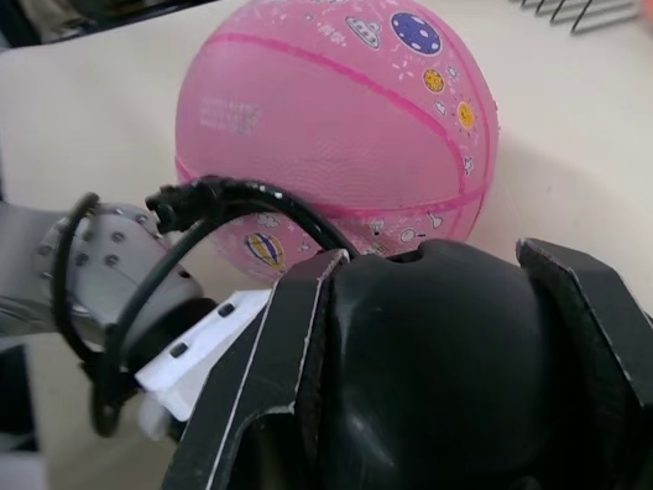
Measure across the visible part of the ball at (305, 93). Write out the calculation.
Physical size: about 15.9 cm
Endpoints: (199, 51), (492, 167)
Size in pixels = sqrt((492 - 199)^2 + (167 - 51)^2) = 315 px
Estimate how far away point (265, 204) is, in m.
0.203
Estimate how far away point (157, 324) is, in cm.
20.3
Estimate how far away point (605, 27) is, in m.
0.550
